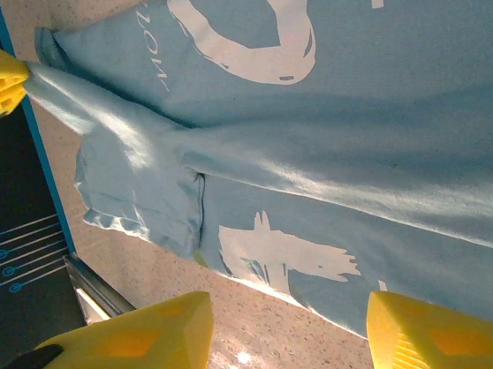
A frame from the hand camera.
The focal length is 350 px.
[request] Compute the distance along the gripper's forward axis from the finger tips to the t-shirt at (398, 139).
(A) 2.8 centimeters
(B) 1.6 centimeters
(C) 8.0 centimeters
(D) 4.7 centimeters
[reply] C
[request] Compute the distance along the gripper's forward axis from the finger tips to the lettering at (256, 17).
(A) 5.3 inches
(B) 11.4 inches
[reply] A
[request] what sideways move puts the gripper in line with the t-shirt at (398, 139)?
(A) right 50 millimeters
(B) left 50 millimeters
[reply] A
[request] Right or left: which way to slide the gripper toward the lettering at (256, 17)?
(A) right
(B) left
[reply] B
